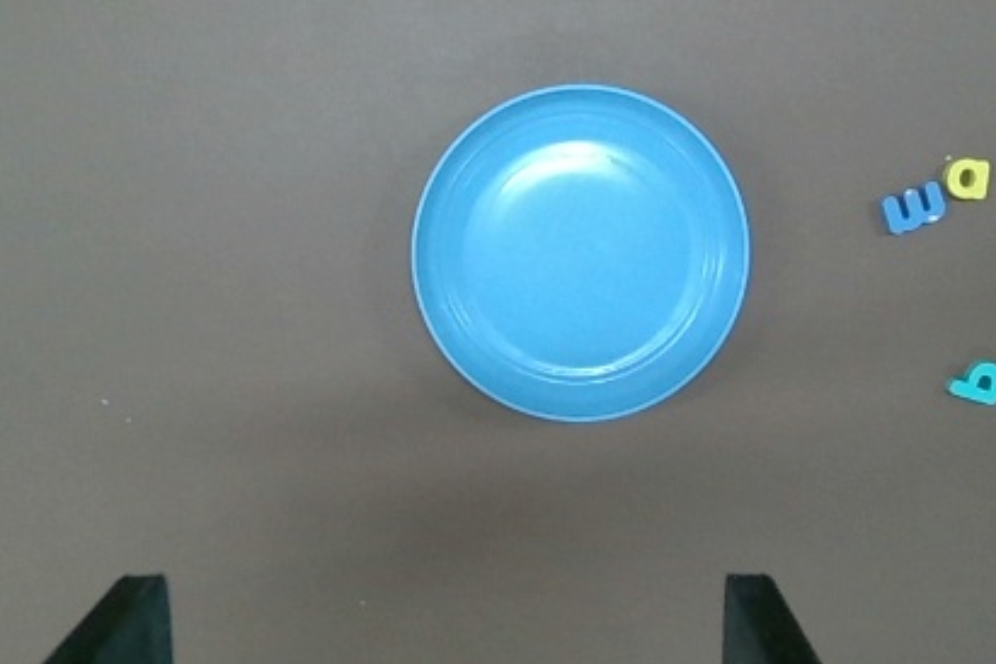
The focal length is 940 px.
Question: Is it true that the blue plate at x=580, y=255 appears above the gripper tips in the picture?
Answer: yes

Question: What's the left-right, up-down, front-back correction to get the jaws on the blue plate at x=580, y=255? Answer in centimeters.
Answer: 5.2 centimetres to the right, 1.8 centimetres up, 40.3 centimetres forward

